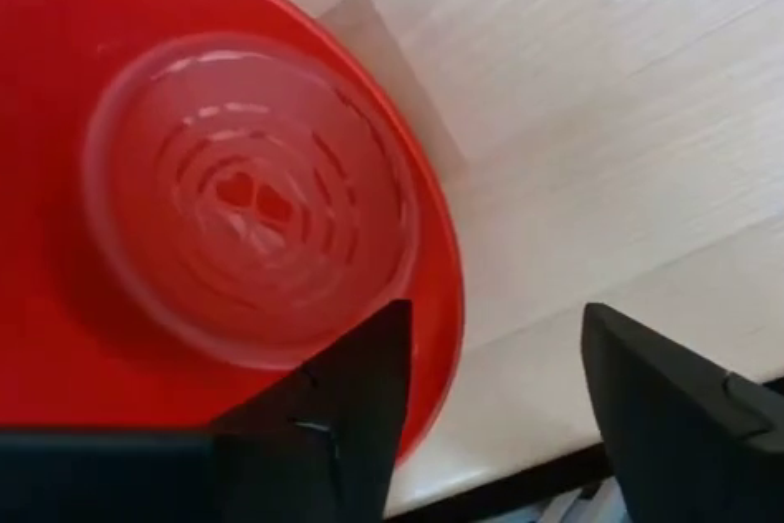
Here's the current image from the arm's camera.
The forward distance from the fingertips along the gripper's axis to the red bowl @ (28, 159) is 2.3 centimetres.
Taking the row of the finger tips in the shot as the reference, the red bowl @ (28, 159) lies above it.
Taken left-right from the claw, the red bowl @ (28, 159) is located 10.6 centimetres left.
